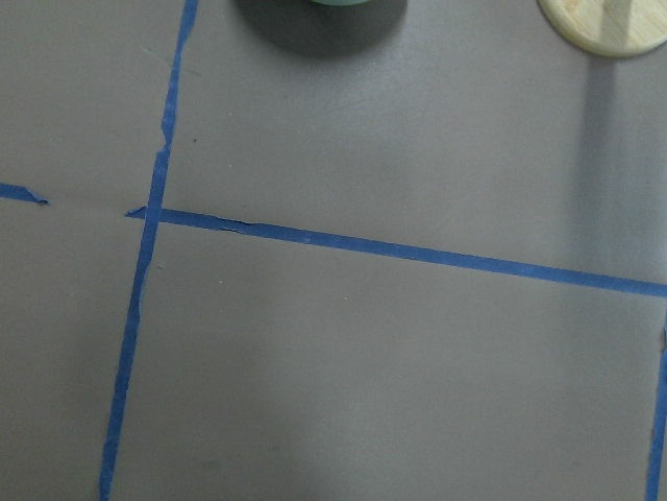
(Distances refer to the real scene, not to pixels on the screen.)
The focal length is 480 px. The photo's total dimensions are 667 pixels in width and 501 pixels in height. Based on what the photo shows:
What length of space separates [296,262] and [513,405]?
0.195 meters

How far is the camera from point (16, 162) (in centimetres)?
34.3

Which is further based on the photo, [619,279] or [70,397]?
[619,279]

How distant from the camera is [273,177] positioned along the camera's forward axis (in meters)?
0.356

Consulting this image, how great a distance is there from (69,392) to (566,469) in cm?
37.0

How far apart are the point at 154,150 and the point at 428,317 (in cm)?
23.6

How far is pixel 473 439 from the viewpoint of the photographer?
359 mm

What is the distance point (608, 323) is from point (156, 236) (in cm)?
34.6

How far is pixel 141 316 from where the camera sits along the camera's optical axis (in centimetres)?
34.6

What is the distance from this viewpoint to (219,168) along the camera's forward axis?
1.159 ft

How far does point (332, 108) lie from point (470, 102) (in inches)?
4.16

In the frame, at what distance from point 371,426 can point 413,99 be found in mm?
246

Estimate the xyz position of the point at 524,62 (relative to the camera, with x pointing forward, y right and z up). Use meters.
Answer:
(0.373, 0.147, 0.144)

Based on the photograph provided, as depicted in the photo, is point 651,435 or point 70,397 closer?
point 70,397

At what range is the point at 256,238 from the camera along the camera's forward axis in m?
0.353

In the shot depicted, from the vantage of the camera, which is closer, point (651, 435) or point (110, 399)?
point (110, 399)

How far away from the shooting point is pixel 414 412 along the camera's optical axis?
0.357 m

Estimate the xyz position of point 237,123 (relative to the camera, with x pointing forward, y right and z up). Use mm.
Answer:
(355, -72, 92)

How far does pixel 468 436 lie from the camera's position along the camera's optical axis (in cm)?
35.9

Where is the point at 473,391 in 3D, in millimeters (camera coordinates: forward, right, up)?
(361, 104, -107)

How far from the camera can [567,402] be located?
366 millimetres
